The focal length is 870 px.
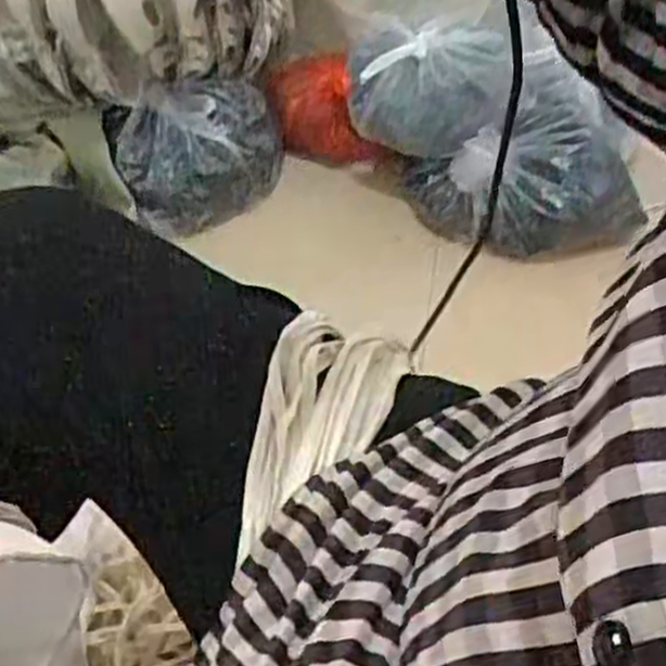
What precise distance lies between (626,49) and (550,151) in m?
0.748

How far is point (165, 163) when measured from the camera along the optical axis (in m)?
1.098

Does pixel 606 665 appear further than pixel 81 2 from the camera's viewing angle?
No

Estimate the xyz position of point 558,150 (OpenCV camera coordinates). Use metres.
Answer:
(0.286, -0.232, 1.096)

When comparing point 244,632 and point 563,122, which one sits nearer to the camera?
point 244,632

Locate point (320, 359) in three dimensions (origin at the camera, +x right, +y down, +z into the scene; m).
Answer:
(-0.007, 0.015, 0.477)

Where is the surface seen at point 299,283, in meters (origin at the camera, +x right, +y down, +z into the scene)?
(-0.047, -0.071, 1.247)

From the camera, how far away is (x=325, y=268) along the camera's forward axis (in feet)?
4.079

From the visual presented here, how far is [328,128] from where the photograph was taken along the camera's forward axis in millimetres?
1172

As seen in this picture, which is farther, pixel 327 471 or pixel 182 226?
pixel 182 226

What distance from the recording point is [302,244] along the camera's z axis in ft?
4.050

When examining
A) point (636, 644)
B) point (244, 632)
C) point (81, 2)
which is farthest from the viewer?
point (81, 2)

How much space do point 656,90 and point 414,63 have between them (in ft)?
2.537

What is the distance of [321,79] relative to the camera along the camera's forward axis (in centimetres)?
114.9

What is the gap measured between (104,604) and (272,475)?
45.2 cm

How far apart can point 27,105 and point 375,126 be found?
1.440ft

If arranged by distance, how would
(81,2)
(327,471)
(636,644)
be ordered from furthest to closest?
1. (81,2)
2. (327,471)
3. (636,644)

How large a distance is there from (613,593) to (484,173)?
931mm

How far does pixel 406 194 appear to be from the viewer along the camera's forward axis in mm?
1197

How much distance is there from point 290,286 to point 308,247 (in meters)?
0.062

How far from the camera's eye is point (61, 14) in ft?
3.237

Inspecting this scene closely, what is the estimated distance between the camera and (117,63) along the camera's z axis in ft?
3.436

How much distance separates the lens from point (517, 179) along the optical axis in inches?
42.41
